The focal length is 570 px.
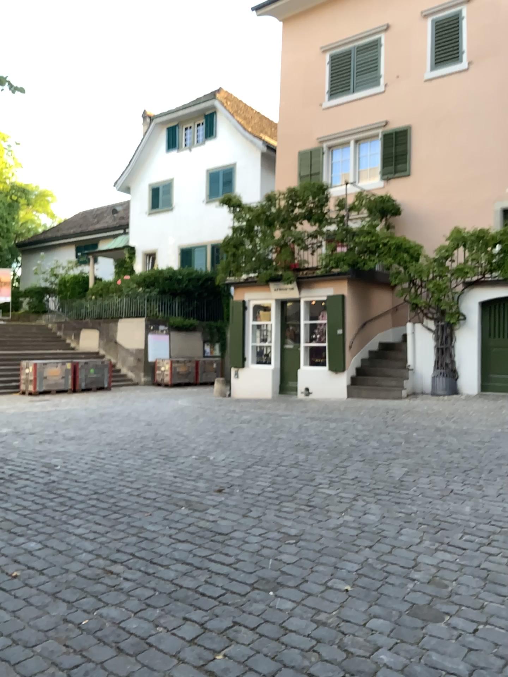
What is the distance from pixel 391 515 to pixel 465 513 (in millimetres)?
569

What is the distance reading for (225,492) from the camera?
4.94 metres

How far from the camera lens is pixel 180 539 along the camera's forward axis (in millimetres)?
3811

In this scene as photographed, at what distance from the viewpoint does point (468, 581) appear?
3.16 m

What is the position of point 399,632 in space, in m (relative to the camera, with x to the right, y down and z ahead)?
(0.68, 1.40, 2.63)

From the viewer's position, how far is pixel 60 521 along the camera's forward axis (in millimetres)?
4207

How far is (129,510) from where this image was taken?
443 centimetres

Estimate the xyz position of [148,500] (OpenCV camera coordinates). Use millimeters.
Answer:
(-870, 1402, 4703)

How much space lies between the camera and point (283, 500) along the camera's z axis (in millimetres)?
4711

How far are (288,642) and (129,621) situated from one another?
782 millimetres

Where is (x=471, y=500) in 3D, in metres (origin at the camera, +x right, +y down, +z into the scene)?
(1.78, 1.38, 4.62)

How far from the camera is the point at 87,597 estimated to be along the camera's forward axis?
2.98 m

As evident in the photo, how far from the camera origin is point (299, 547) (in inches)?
144

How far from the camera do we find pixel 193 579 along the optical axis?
3.19 metres
